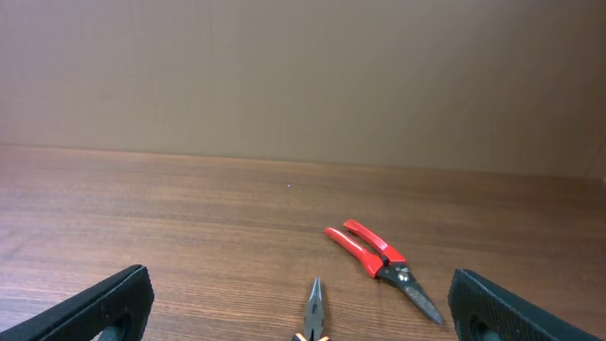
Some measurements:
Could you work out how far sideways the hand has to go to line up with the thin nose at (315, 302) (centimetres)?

right 1.4 centimeters

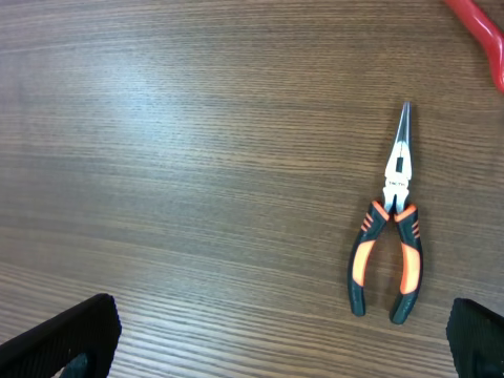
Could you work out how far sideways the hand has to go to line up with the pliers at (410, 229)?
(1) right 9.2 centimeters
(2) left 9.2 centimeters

1

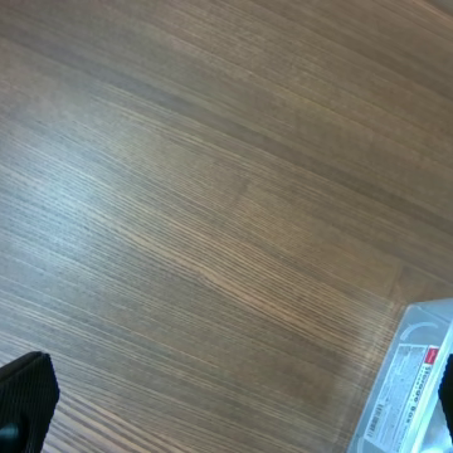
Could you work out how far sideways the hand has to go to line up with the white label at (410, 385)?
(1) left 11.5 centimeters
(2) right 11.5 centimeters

2

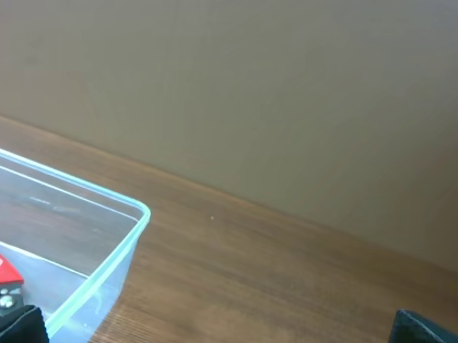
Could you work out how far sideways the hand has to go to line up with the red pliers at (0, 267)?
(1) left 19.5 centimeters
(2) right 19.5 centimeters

1

